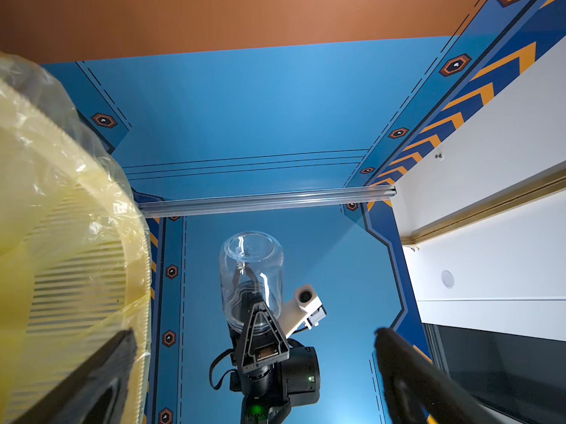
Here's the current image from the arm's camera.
[request] tool tip to the cream slatted bin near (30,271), distance please
(Unit: cm)
[reply] about 23.3 centimetres
